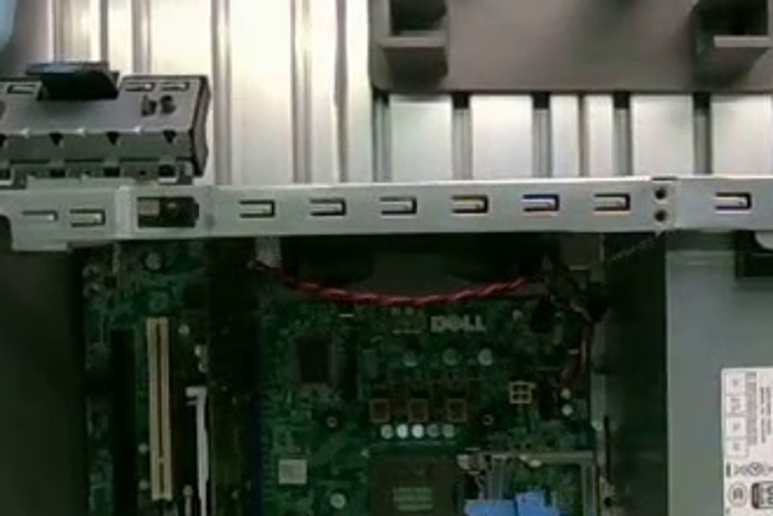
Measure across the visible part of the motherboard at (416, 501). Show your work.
True span: about 24.5 cm
Endpoints: (91, 510), (601, 497)
Span in the image = sqrt((601 - 91)^2 + (510 - 497)^2) = 510 px
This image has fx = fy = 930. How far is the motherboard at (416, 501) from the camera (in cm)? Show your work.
Depth = focal length * true span / span in the image = 930 * 24.5 / 510 = 44.7 cm
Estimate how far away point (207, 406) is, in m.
0.377
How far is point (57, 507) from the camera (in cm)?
40.5
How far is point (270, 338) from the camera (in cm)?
44.6
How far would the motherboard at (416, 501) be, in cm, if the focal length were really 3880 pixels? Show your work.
Depth = focal length * true span / span in the image = 3880 * 24.5 / 510 = 186.4 cm
